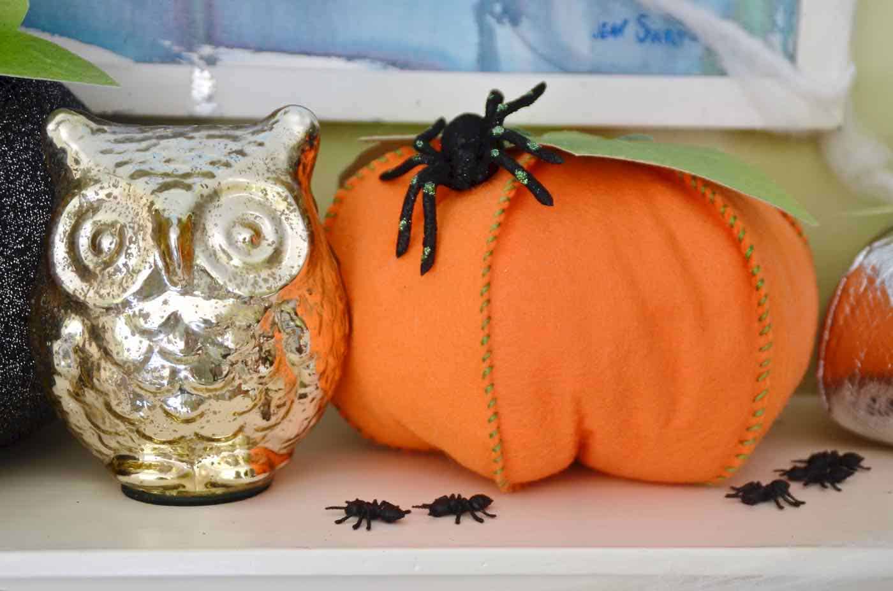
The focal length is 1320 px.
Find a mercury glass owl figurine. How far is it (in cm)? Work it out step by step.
Location: (187, 302)
Endpoints: (176, 127), (203, 503)
Span in the image = sqrt((203 - 176)^2 + (503 - 127)^2) = 377 px
Physical span ≈ 13.6 cm
Distance from the camera = focal length * physical span / span in the image = 1320 * 13.6 / 377 = 47.6 cm
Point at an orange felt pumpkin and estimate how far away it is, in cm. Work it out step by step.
Location: (576, 323)
Endpoints: (354, 316), (815, 327)
Span in the image = sqrt((815 - 354)^2 + (327 - 316)^2) = 461 px
Physical span ≈ 17.0 cm
Distance from the camera = focal length * physical span / span in the image = 1320 * 17.0 / 461 = 48.7 cm
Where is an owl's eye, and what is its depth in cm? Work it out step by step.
Location: (102, 248)
Endpoints: (89, 303), (115, 196)
Span in the image = sqrt((115 - 89)^2 + (303 - 196)^2) = 110 px
Physical span ≈ 3.9 cm
Distance from the camera = focal length * physical span / span in the image = 1320 * 3.9 / 110 = 46.8 cm
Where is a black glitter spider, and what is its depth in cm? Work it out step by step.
Location: (465, 162)
Endpoints: (397, 232), (544, 91)
Span in the image = sqrt((544 - 397)^2 + (232 - 91)^2) = 204 px
Physical span ≈ 7.8 cm
Distance from the camera = focal length * physical span / span in the image = 1320 * 7.8 / 204 = 50.5 cm
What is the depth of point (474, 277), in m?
0.473
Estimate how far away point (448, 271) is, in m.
0.483
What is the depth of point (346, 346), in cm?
51.2
